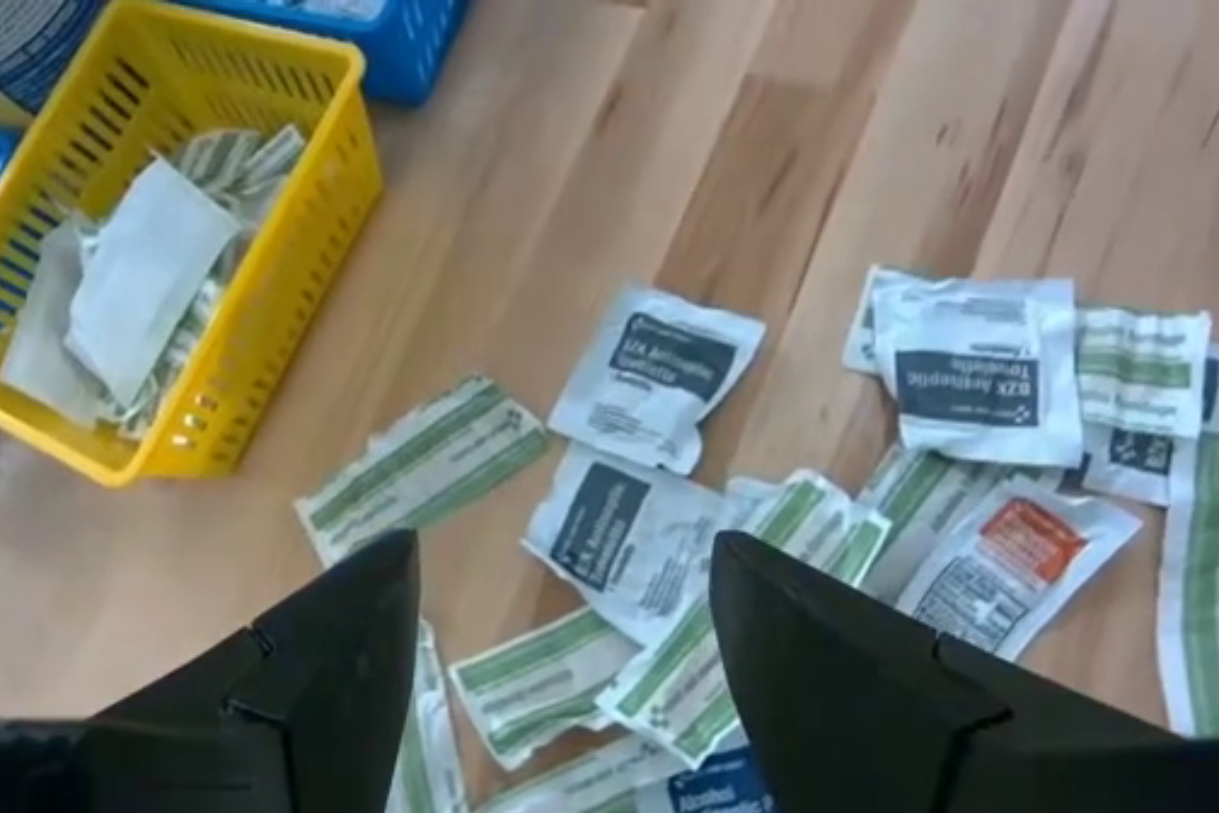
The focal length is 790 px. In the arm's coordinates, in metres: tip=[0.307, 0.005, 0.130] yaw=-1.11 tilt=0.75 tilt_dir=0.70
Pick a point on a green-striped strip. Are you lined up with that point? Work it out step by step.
Green-striped strip: at (547, 644)
Going straight down, the gripper lands at: (623, 663)
Offset right in the image ≈ -0.023 m
Offset up in the image ≈ 0.006 m
Image right, in the arm's axes = (cos(yaw), sin(yaw)) = (cos(-1.11), sin(-1.11)) = (0.445, -0.896)
Image up, in the arm's axes = (-sin(yaw), cos(yaw)) = (0.896, 0.445)
Move = offset right × image right + offset up × image up = -0.023 × (0.445, -0.896) + 0.006 × (0.896, 0.445) = (-0.005, 0.023) m
Target = tip + move = (0.307, 0.005) + (-0.005, 0.023) = (0.302, 0.028) m
Length of the move = √((-0.005)² + 0.023²) = 0.024 m
Lined up (within 0.02 m)? 0.024 ≥ 0.02, so no
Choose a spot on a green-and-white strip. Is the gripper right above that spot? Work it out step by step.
Green-and-white strip: at (472, 436)
Going straight down, the gripper lands at: (623, 663)
Offset right in the image ≈ -0.045 m
Offset up in the image ≈ 0.071 m
Image right, in the arm's axes = (cos(yaw), sin(yaw)) = (cos(-1.11), sin(-1.11)) = (0.445, -0.896)
Image up, in the arm's axes = (-sin(yaw), cos(yaw)) = (0.896, 0.445)
Move = offset right × image right + offset up × image up = -0.045 × (0.445, -0.896) + 0.071 × (0.896, 0.445) = (0.044, 0.072) m
Target = tip + move = (0.307, 0.005) + (0.044, 0.072) = (0.351, 0.077) m
Length of the move = √(0.044² + 0.072²) = 0.084 m
Lined up (within 0.02 m)? 0.084 ≥ 0.02, so no
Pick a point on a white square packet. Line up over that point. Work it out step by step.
White square packet: at (671, 349)
Going straight down, the gripper lands at: (623, 663)
Offset right in the image ≈ 0.020 m
Offset up in the image ≈ 0.094 m
Image right, in the arm's axes = (cos(yaw), sin(yaw)) = (cos(-1.11), sin(-1.11)) = (0.445, -0.896)
Image up, in the arm's axes = (-sin(yaw), cos(yaw)) = (0.896, 0.445)
Move = offset right × image right + offset up × image up = 0.020 × (0.445, -0.896) + 0.094 × (0.896, 0.445) = (0.093, 0.024) m
Target = tip + move = (0.307, 0.005) + (0.093, 0.024) = (0.400, 0.029) m
Length of the move = √(0.093² + 0.024²) = 0.096 m
Lined up before the move (within 0.02 m)? 0.096 ≥ 0.02, so no
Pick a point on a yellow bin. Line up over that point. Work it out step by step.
Yellow bin: at (182, 73)
Going straight down, the gripper lands at: (623, 663)
Offset right in the image ≈ -0.151 m
Offset up in the image ≈ 0.213 m
Image right, in the arm's axes = (cos(yaw), sin(yaw)) = (cos(-1.11), sin(-1.11)) = (0.445, -0.896)
Image up, in the arm's axes = (-sin(yaw), cos(yaw)) = (0.896, 0.445)
Move = offset right × image right + offset up × image up = -0.151 × (0.445, -0.896) + 0.213 × (0.896, 0.445) = (0.124, 0.230) m
Target = tip + move = (0.307, 0.005) + (0.124, 0.230) = (0.431, 0.235) m
Length of the move = √(0.124² + 0.230²) = 0.261 m
Lined up before the move (within 0.02 m)? 0.261 ≥ 0.02, so no
